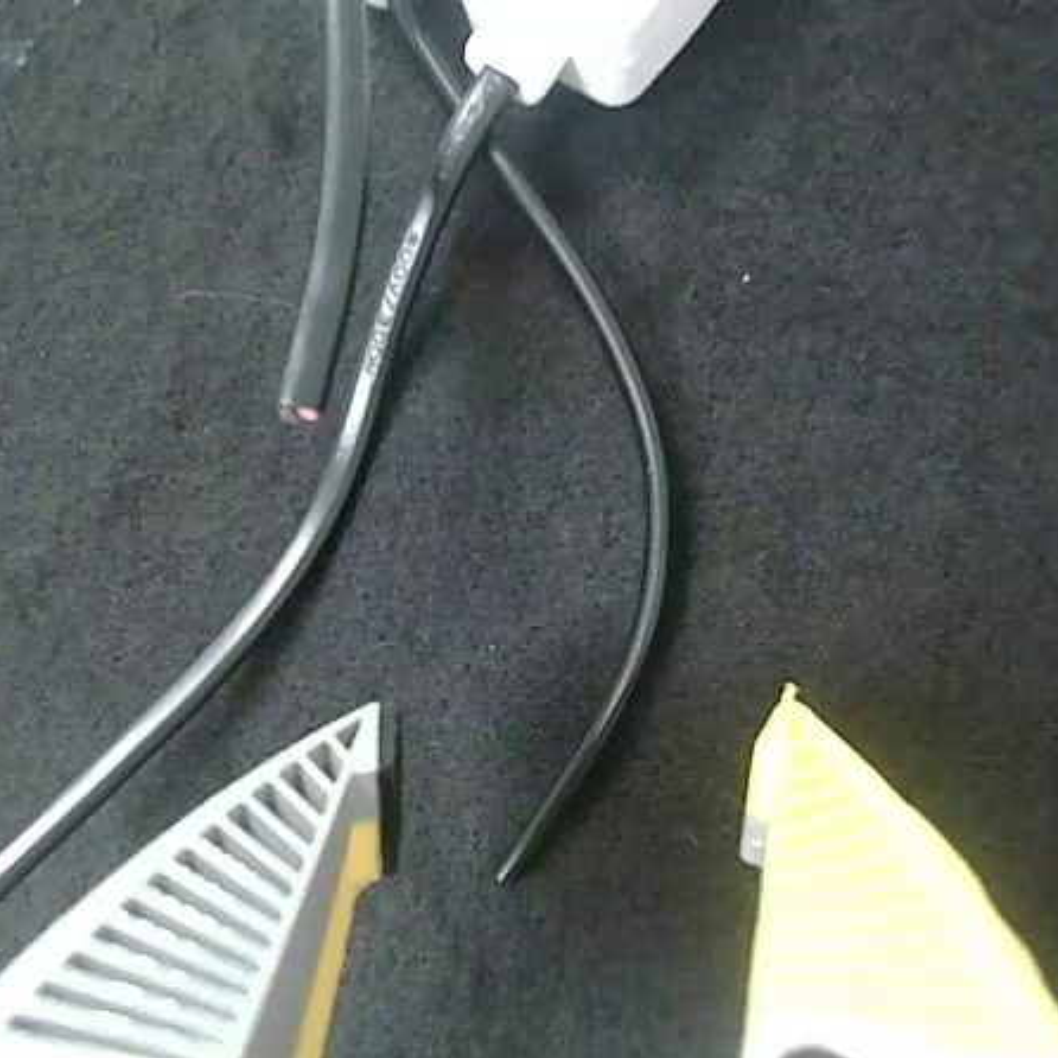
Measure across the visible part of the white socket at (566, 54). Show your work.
Actual size: about 2.7 cm
Endpoints: (466, 54), (679, 54)
Size in pixels = 679 - 466 = 213 px
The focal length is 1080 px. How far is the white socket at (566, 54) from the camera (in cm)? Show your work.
Distance = focal length * actual size / size in pixels = 1080 * 2.7 / 213 = 13.7 cm
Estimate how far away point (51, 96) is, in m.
0.17
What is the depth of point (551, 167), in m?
0.15
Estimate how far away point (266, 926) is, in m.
0.09
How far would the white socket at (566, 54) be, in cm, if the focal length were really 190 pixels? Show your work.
Distance = focal length * actual size / size in pixels = 190 * 2.7 / 213 = 2.4 cm
